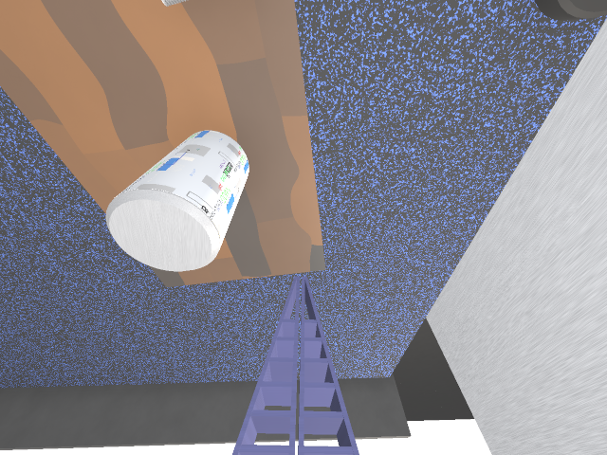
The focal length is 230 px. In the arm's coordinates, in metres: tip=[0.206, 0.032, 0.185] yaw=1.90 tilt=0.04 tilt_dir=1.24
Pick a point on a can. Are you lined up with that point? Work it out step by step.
Can: at (181, 204)
Going straight down, the gripper lands at: (298, 172)
Gap right in the image ~ -0.067 m
Gap up in the image ~ 0.036 m, after correcting for the viewing angle (in raw pixels, the point is below the landing spot)
Image right, in the arm's axes = (cos(yaw), sin(yaw)) = (cos(1.90), sin(1.90)) = (-0.323, 0.946)
Image up, in the arm's axes = (-sin(yaw), cos(yaw)) = (-0.946, -0.323)
Move = gap right * image right + gap up * image up = -0.067 * (-0.323, 0.946) + 0.036 * (-0.946, -0.323) = (-0.012, -0.075) m
New position = tip + move = (0.206, 0.032) + (-0.012, -0.075) = (0.194, -0.043) m
Distance to move = sqrt((-0.012)**2 + (-0.075)**2) = 0.076 m
Lined up (within 0.02 m)? 0.076 >= 0.02, so no
